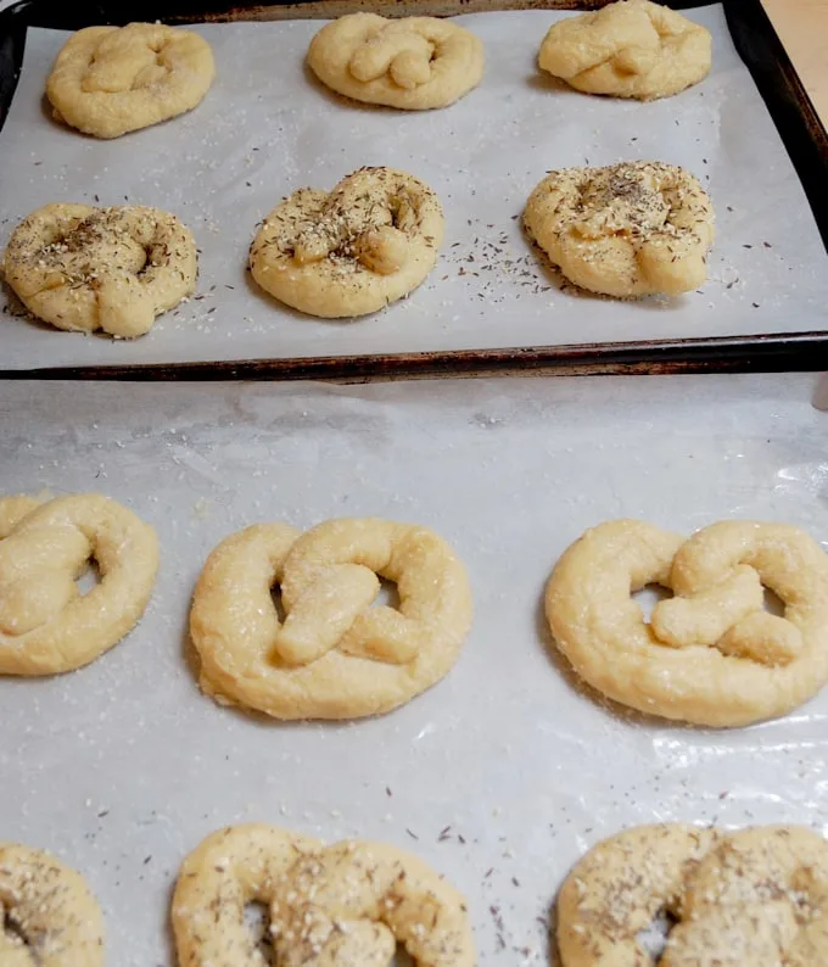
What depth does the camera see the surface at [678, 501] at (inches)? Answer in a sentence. From the lens, the surface at [678, 501] is about 22.5 inches away.
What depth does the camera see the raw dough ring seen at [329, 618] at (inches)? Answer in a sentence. From the lens, the raw dough ring seen at [329, 618] is about 20.5 inches away.
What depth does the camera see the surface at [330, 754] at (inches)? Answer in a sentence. From the lens, the surface at [330, 754] is about 20.3 inches away.
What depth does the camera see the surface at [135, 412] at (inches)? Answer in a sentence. From the lens, the surface at [135, 412] is about 23.2 inches away.
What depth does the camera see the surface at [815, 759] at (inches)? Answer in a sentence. From the lens, the surface at [815, 759] is about 20.1 inches away.
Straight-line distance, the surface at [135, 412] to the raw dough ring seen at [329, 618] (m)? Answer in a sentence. The Euclidean distance from the surface at [135, 412] to the raw dough ring seen at [329, 618] measures 0.129 metres.
